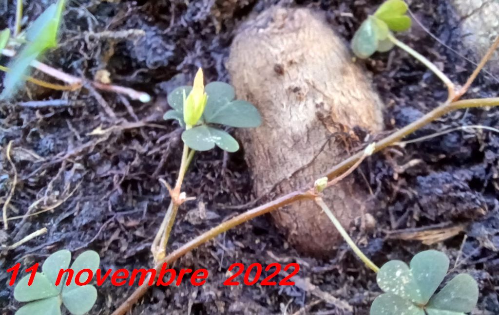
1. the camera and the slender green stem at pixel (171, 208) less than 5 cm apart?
no
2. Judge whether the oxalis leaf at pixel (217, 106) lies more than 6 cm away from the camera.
yes
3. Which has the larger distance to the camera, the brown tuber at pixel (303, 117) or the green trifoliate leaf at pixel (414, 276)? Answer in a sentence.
Out of the brown tuber at pixel (303, 117) and the green trifoliate leaf at pixel (414, 276), the one further from the camera is the brown tuber.
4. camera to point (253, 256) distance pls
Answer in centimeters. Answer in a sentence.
The range from the camera to point (253, 256) is 12.0 cm.
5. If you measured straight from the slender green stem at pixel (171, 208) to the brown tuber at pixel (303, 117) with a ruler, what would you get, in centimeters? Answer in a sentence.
A straight line from the slender green stem at pixel (171, 208) to the brown tuber at pixel (303, 117) would be 3.4 cm long.
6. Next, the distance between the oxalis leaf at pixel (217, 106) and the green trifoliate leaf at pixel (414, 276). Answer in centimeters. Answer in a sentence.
The distance from the oxalis leaf at pixel (217, 106) to the green trifoliate leaf at pixel (414, 276) is 5.2 cm.
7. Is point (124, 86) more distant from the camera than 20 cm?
no
